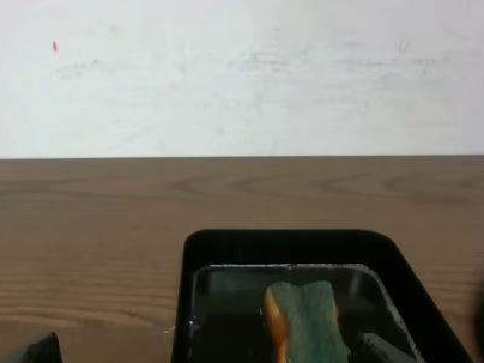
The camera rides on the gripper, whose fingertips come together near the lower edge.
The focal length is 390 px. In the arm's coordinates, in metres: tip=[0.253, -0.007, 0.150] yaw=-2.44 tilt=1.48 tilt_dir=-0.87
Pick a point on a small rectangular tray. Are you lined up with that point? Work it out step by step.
Small rectangular tray: pixel (236, 261)
Going straight down, the gripper lands: below the picture
Gap right in the picture ≈ 0.028 m
Gap up in the picture ≈ 0.230 m
Picture right, in the arm's axes = (cos(yaw), sin(yaw)) = (cos(-2.44), sin(-2.44)) = (-0.764, -0.645)
Picture up, in the arm's axes = (-sin(yaw), cos(yaw)) = (0.645, -0.764)
Move = gap right · picture right + gap up · picture up = 0.028 · (-0.764, -0.645) + 0.230 · (0.645, -0.764) = (0.127, -0.194) m
Goal = tip + move = (0.253, -0.007) + (0.127, -0.194) = (0.380, -0.201) m
Distance to move = √(0.127² + (-0.194)²) = 0.232 m
Lined up (within 0.02 m)? 0.232 ≥ 0.02, so no
